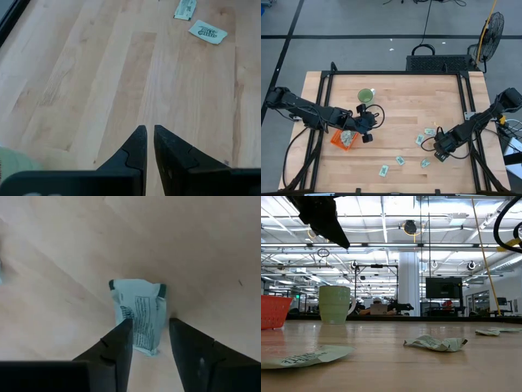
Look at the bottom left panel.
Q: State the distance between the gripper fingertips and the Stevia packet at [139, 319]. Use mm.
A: 13 millimetres
